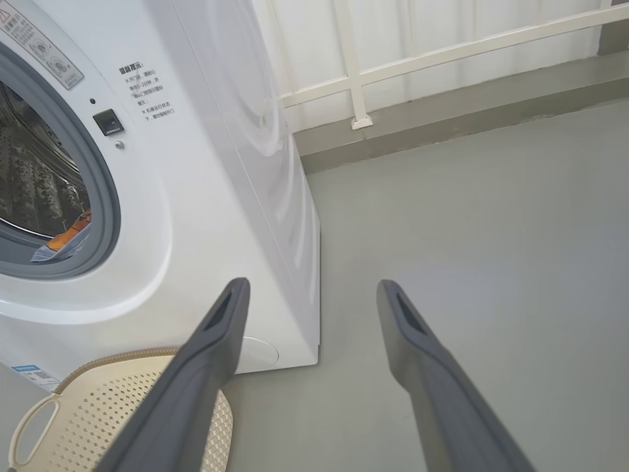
depth at the cream basket at 101,406:
512 millimetres
the clothes at 64,244 depth:
435 millimetres
depth offset the white railing at 473,52 relative to point 482,351:
461 millimetres
point 5,316 camera distance:
455 millimetres
point 278,198 z-depth:
466 millimetres
real distance the clothes at 64,244 to the white railing at 473,52:
1083 millimetres
